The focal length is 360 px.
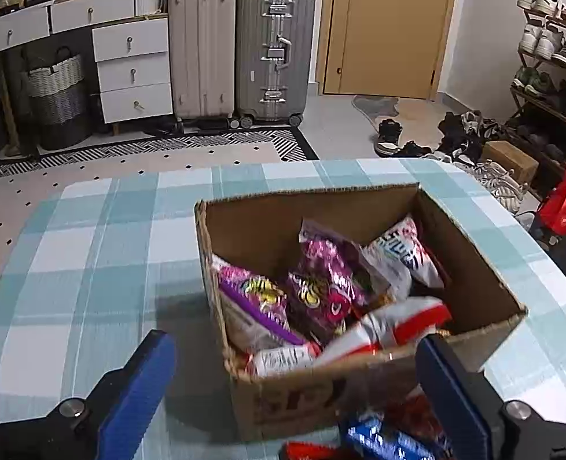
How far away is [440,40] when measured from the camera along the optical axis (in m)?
2.122

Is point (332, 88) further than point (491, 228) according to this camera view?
Yes

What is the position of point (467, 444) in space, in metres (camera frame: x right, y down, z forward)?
(0.043, 0.051, 0.065)

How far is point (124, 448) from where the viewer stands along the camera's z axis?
68 mm

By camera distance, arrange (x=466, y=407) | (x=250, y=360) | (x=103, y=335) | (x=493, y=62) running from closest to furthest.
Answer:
(x=466, y=407) → (x=250, y=360) → (x=103, y=335) → (x=493, y=62)

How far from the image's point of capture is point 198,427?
0.757 feet

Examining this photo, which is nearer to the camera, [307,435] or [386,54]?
[307,435]

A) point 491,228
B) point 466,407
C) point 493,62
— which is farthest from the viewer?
point 493,62

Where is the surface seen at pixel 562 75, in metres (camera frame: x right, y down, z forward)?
(1.348, -0.769, 1.214)

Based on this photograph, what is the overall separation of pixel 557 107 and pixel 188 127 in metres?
1.757

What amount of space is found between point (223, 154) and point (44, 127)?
0.966m

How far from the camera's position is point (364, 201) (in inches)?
11.91

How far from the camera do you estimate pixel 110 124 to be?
161.1 centimetres

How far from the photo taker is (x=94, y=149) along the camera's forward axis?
1.516m

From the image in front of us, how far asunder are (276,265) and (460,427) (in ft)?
0.855

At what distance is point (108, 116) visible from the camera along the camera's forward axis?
1519 millimetres

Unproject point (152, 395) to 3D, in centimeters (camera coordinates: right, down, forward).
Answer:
(-3.8, 4.8, 9.1)

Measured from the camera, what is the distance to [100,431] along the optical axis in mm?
61

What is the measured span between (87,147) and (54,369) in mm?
1576

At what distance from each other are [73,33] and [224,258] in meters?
1.932

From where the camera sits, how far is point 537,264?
1.264 feet

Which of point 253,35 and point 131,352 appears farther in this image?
point 253,35

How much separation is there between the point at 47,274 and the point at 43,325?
0.240 feet
